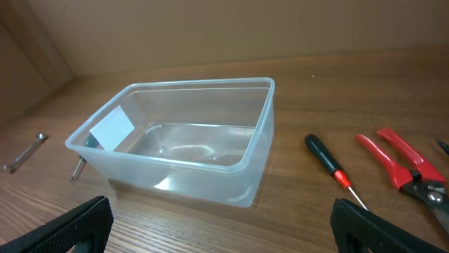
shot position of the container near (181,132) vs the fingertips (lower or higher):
higher
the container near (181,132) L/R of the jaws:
left
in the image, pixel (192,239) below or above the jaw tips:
below
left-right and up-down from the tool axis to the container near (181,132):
87 millimetres left / 136 millimetres down
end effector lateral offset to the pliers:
225 millimetres right
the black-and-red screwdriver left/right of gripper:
right
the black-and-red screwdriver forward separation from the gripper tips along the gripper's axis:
215 millimetres
